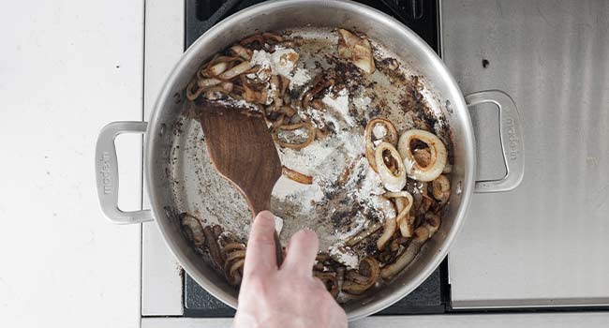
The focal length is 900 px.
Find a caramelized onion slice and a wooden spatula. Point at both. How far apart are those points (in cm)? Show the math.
Caramelized onion slice: pixel (372, 138), depth ≈ 94.3 cm
Wooden spatula: pixel (242, 155), depth ≈ 91.6 cm
Gap across the image ≈ 13.6 cm
Depth gap = 94.3 − 91.6 = 2.7 cm
Total distance = √(gap across the image² + depth gap²) = √(13.6² + 2.7²) = 13.9 cm
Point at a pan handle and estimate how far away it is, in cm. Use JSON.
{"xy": [506, 140], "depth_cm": 88.2}
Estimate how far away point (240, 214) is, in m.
0.939
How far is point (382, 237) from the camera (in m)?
0.936
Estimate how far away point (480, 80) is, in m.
0.974
